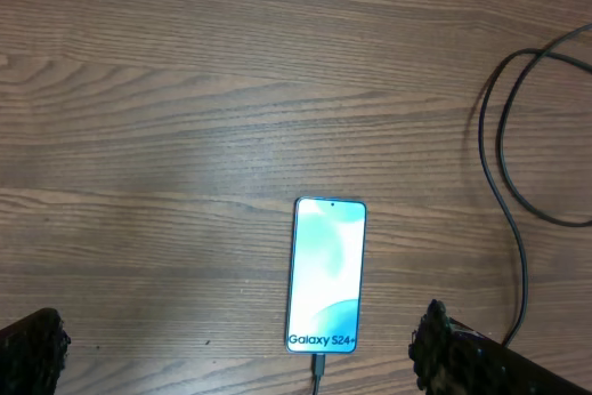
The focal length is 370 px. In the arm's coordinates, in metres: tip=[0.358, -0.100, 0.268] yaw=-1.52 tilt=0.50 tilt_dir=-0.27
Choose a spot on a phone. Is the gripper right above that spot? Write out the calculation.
Phone: pixel (330, 223)
Going straight down, the gripper lands at: (197, 238)
Gap right in the picture ≈ 0.133 m
Gap up in the picture ≈ 0.016 m
Picture right, in the arm's axes = (cos(yaw), sin(yaw)) = (cos(-1.52), sin(-1.52)) = (0.051, -0.999)
Picture up, in the arm's axes = (-sin(yaw), cos(yaw)) = (0.999, 0.051)
Move = gap right × picture right + gap up × picture up = 0.133 × (0.051, -0.999) + 0.016 × (0.999, 0.051) = (0.023, -0.132) m
Target = tip + move = (0.358, -0.100) + (0.023, -0.132) = (0.381, -0.232) m
Distance to move = √(0.023² + (-0.132)²) = 0.134 m
Lined up (within 0.02 m)? 0.134 ≥ 0.02, so no
